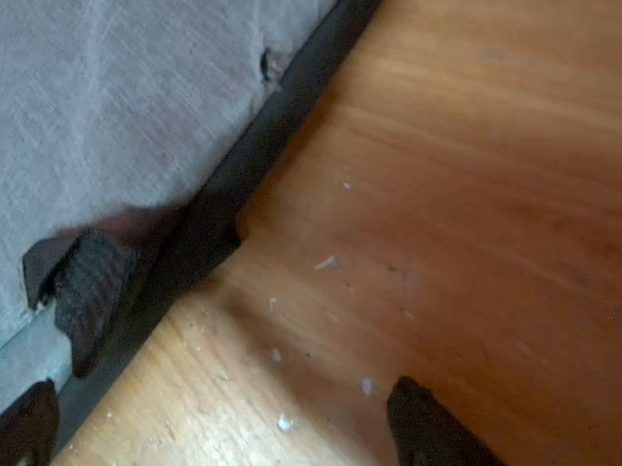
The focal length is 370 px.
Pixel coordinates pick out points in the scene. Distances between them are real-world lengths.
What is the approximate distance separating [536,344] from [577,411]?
14mm

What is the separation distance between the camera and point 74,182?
112 millimetres

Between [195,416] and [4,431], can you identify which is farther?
[195,416]

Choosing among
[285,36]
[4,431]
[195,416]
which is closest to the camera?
[4,431]

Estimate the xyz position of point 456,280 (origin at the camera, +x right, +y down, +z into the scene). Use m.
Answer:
(0.036, 0.011, 0.108)

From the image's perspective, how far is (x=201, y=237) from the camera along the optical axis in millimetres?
106

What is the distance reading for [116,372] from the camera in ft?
0.406

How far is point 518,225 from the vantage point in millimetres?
105

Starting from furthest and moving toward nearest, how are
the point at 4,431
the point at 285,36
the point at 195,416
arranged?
the point at 195,416 > the point at 285,36 > the point at 4,431

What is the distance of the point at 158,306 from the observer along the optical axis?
4.48 inches

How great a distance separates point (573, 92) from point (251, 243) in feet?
0.305

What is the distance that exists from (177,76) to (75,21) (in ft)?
0.190

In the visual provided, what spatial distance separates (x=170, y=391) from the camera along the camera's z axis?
134 mm

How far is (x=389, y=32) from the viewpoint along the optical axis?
0.115 metres

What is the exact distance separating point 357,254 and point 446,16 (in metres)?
0.069

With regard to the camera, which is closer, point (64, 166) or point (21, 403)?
point (21, 403)

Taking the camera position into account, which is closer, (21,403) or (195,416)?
(21,403)

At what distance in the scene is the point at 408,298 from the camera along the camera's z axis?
0.111 m

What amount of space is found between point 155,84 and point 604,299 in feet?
0.405

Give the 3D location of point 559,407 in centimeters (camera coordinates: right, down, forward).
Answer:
(5.3, 3.6, 10.1)

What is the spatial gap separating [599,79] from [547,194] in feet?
0.090

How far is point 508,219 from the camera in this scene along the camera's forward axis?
0.345ft

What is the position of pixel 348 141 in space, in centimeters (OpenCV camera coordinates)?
(1.1, -2.7, 11.8)
